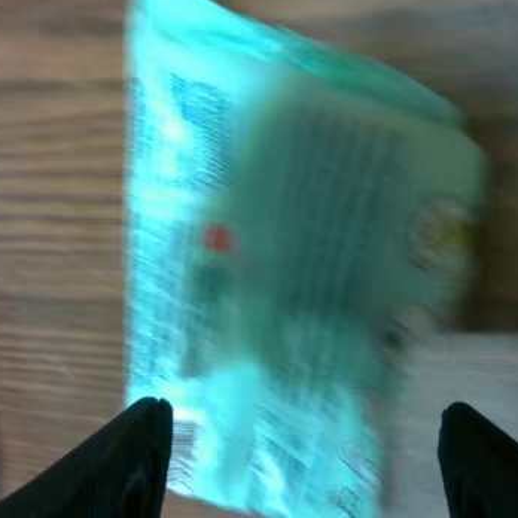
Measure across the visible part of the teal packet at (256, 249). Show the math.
Actual size ≈ 8.8 cm
Endpoints: (127, 249), (470, 251)
Apparent size = √((470 - 127)² + (251 - 249)²) = 343 px
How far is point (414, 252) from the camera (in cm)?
11.1
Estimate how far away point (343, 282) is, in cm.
11.5
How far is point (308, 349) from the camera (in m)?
0.121
